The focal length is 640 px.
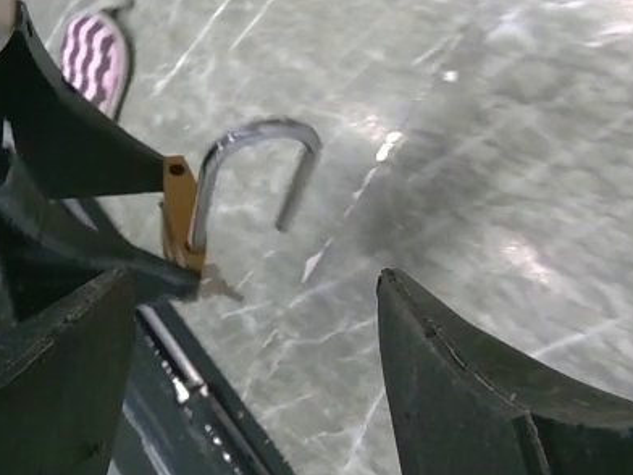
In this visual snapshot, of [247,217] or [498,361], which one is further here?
[247,217]

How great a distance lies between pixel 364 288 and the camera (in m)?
0.370

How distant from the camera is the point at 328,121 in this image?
377 millimetres

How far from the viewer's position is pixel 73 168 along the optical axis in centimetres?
27.7

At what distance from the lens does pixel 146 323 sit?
508 mm

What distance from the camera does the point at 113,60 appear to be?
1.601 ft

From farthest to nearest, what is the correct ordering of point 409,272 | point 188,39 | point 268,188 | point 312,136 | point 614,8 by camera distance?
point 188,39 → point 268,188 → point 312,136 → point 409,272 → point 614,8

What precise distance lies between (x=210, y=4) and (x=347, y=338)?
247 mm

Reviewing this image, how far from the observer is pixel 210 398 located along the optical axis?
464mm

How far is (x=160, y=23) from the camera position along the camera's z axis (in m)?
0.469

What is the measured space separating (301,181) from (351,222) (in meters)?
0.040

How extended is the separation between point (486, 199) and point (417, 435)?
0.228 meters

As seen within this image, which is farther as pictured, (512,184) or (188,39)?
(188,39)

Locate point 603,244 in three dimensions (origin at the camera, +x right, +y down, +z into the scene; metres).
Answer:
(0.126, 0.003, 0.288)

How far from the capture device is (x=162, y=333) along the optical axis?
1.623 feet

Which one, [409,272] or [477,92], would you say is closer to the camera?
[477,92]

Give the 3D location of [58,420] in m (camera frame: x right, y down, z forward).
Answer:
(-0.039, 0.028, 0.096)

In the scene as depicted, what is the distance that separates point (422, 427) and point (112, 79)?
1.490 ft

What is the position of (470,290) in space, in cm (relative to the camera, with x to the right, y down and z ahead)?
(7.8, 2.6, 32.9)

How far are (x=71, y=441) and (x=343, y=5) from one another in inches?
12.46

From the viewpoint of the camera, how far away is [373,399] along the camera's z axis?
370 mm

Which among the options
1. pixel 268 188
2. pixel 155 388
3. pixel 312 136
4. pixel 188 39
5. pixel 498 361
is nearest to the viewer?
pixel 498 361

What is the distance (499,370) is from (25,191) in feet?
0.523
